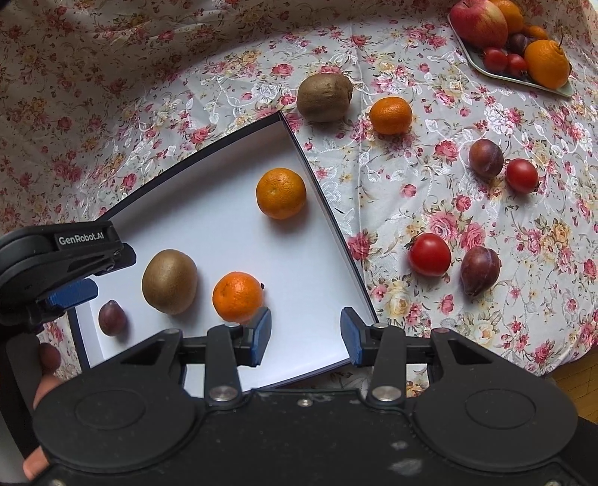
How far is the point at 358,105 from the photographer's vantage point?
0.830 ft

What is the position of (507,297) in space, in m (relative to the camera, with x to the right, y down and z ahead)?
(0.180, 0.047, 0.199)

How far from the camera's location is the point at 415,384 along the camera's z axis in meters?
0.204

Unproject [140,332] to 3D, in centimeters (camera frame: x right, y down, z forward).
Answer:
(-17.7, 9.2, 24.9)

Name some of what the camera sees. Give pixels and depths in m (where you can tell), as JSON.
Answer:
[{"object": "kiwi", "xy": [170, 280], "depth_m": 0.211}, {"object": "floral tabletop", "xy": [411, 186], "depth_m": 0.230}, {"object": "tray", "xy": [560, 90]}, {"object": "black box", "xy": [325, 209]}, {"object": "small plum", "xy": [111, 317], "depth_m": 0.231}, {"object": "mandarin", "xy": [390, 114], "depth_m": 0.215}]

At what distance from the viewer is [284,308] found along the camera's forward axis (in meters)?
0.230

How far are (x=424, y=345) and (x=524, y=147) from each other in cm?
27.1

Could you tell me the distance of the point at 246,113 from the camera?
0.272 metres

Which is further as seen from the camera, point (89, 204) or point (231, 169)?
point (89, 204)

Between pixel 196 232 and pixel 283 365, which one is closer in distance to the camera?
pixel 283 365

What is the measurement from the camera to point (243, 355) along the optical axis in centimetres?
8.9

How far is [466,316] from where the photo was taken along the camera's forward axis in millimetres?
204

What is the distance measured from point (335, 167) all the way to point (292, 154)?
4.3cm

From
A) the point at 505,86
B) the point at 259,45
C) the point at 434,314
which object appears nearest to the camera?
the point at 434,314

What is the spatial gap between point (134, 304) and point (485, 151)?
376 millimetres

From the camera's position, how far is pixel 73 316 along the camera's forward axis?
0.235m

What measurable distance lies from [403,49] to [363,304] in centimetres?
29.4

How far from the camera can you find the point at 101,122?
12.30 inches
